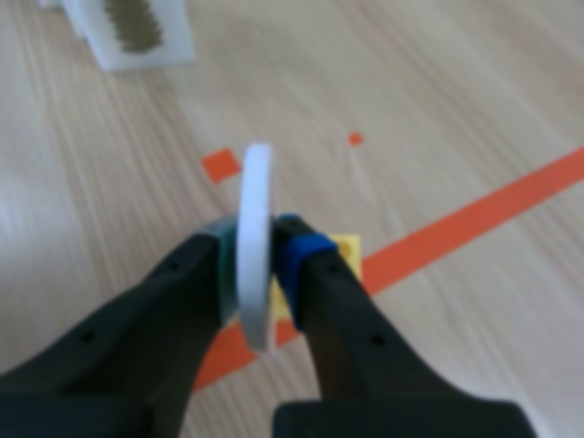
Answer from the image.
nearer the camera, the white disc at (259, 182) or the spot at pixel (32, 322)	white disc at (259, 182)
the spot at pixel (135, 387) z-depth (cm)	6.5
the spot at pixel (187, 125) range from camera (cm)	23.2
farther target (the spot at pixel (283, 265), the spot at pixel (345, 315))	spot at pixel (283, 265)
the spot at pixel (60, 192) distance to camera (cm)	20.3
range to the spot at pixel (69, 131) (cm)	22.1
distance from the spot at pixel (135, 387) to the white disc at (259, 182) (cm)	5.7
